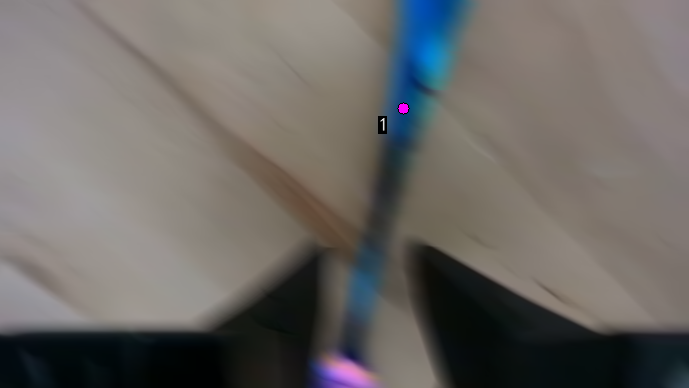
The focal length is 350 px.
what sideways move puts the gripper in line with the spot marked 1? Right 0.006 metres
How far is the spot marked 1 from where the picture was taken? About 0.096 metres
